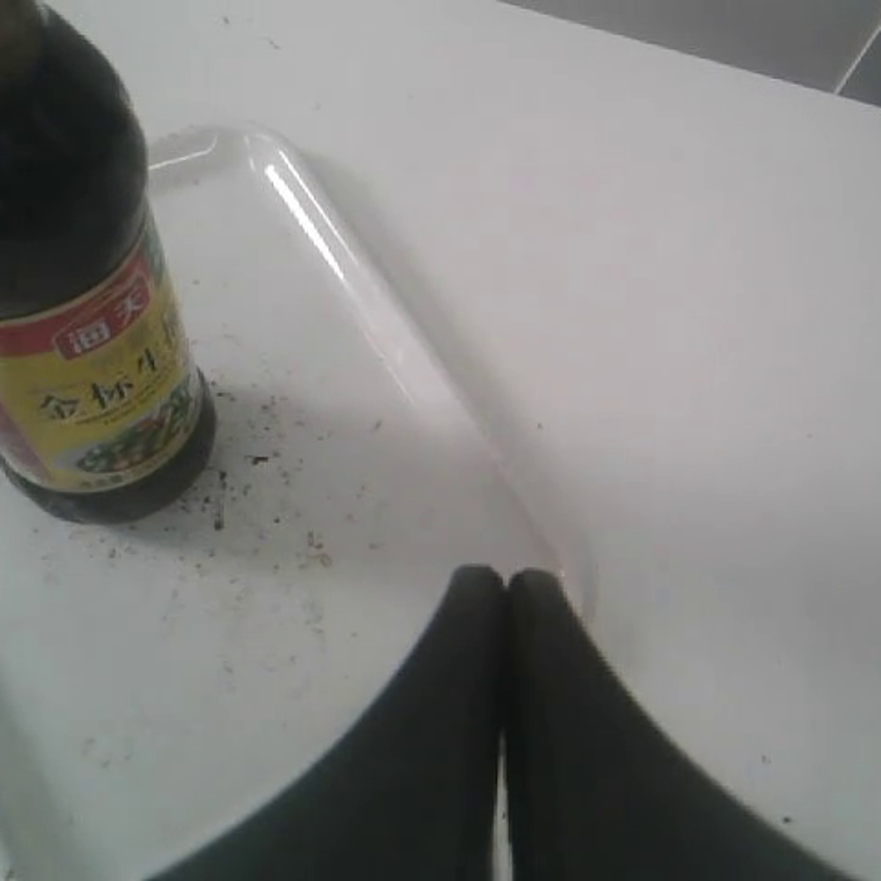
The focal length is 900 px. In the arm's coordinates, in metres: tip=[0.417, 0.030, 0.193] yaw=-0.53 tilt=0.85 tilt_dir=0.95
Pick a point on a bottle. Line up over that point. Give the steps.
Bottle: at (54, 338)
Where the gripper would land: (423, 781)
Gap right in the image: about -0.093 m
Gap up in the image: about 0.077 m
Image right, in the arm's axes = (cos(yaw), sin(yaw)) = (cos(-0.53), sin(-0.53)) = (0.863, -0.506)
Image up, in the arm's axes = (-sin(yaw), cos(yaw)) = (0.506, 0.863)
Move = gap right * image right + gap up * image up = -0.093 * (0.863, -0.506) + 0.077 * (0.506, 0.863) = (-0.041, 0.114) m
Goal = tip + move = (0.417, 0.030) + (-0.041, 0.114) = (0.376, 0.144) m
Distance to move = sqrt((-0.041)^2 + 0.114^2) = 0.121 m
Already lined up (within 0.02 m)? 0.121 >= 0.02, so no
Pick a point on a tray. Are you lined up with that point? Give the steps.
Tray: at (138, 680)
Where the gripper would land: (423, 781)
Gap right in the image: about -0.091 m
Gap up in the image: about 0.027 m
Image right, in the arm's axes = (cos(yaw), sin(yaw)) = (cos(-0.53), sin(-0.53)) = (0.863, -0.506)
Image up, in the arm's axes = (-sin(yaw), cos(yaw)) = (0.506, 0.863)
Move = gap right * image right + gap up * image up = -0.091 * (0.863, -0.506) + 0.027 * (0.506, 0.863) = (-0.065, 0.069) m
Goal = tip + move = (0.417, 0.030) + (-0.065, 0.069) = (0.352, 0.099) m
Distance to move = sqrt((-0.065)^2 + 0.069^2) = 0.095 m
Lined up (within 0.02 m)? 0.095 >= 0.02, so no
